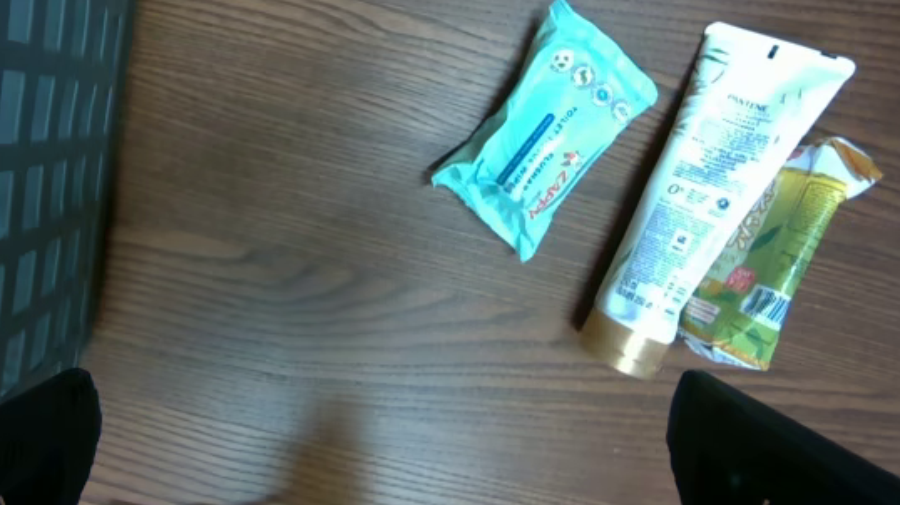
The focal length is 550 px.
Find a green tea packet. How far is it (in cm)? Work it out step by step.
Pixel: (735, 313)
Opposite edges: (713, 360), (843, 140)
Span in the image = √((843 - 713)² + (360 - 140)²) = 256 px
Physical span ≈ 14.0 cm
Distance = focal length · physical span / span in the image = 550 · 14.0 / 256 = 30.1 cm
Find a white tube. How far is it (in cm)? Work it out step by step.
Pixel: (765, 82)
Opposite edges: (585, 346), (785, 42)
Span in the image = √((785 - 585)² + (346 - 42)²) = 364 px
Physical span ≈ 21.0 cm
Distance = focal length · physical span / span in the image = 550 · 21.0 / 364 = 31.7 cm
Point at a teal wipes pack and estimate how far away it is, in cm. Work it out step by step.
Pixel: (512, 173)
Opposite edges: (477, 213), (613, 41)
Span in the image = √((613 - 477)² + (213 - 41)²) = 219 px
Physical span ≈ 12.4 cm
Distance = focal length · physical span / span in the image = 550 · 12.4 / 219 = 31.1 cm
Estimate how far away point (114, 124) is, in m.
0.307
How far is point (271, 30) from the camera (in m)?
0.328
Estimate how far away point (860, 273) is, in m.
0.352
